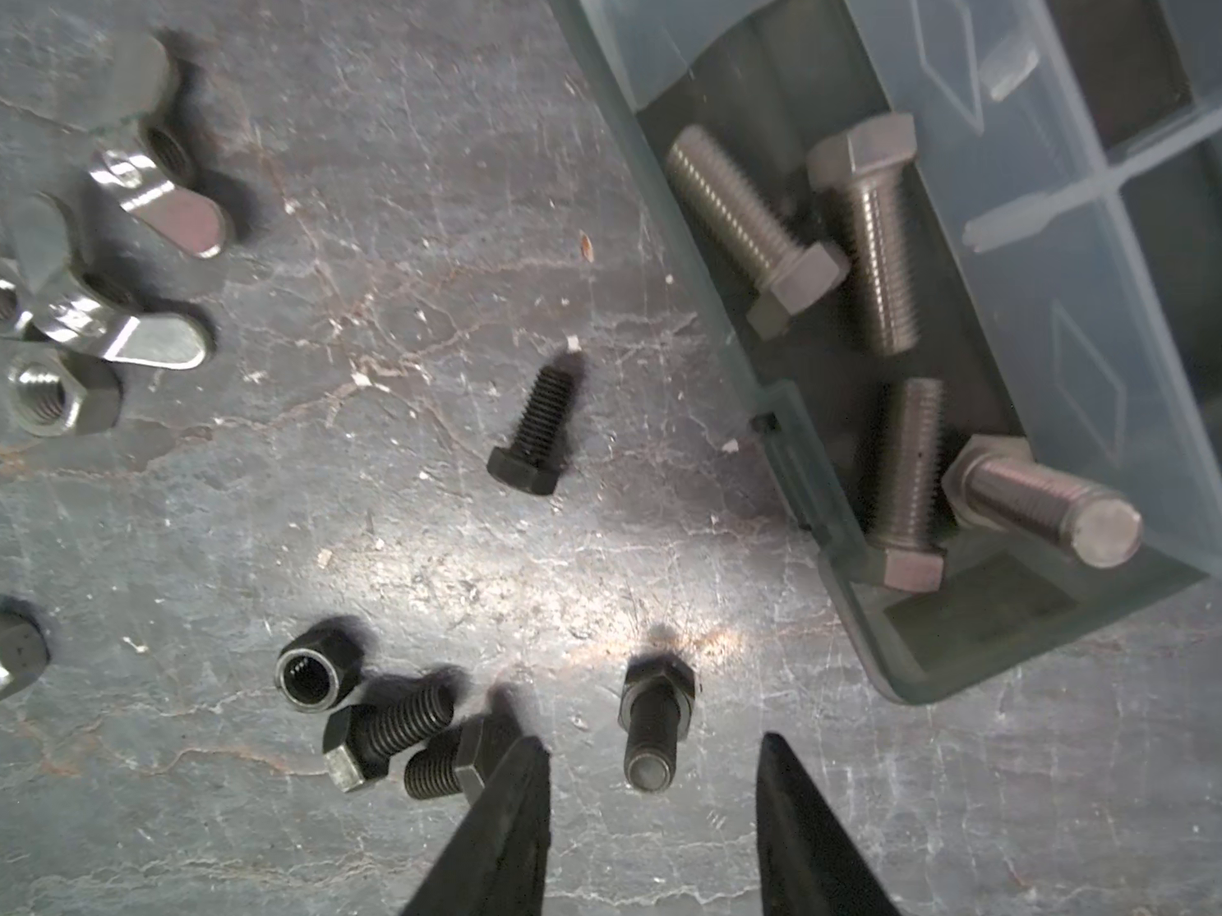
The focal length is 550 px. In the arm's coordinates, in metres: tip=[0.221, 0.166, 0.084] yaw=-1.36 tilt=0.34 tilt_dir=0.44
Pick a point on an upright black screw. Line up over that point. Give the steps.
Upright black screw: at (652, 714)
Where the gripper would land: (667, 603)
Offset right in the picture ~ -0.004 m
Offset up in the picture ~ -0.023 m
Picture right, in the arm's axes = (cos(yaw), sin(yaw)) = (cos(-1.36), sin(-1.36)) = (0.209, -0.978)
Picture up, in the arm's axes = (-sin(yaw), cos(yaw)) = (0.978, 0.209)
Move = offset right * picture right + offset up * picture up = -0.004 * (0.209, -0.978) + (-0.023) * (0.978, 0.209) = (-0.023, -0.001) m
Target = tip + move = (0.221, 0.166) + (-0.023, -0.001) = (0.198, 0.165) m
Distance to move = sqrt((-0.023)**2 + (-0.001)**2) = 0.023 m
Lined up to begin with (within 0.02 m)? 0.023 >= 0.02, so no
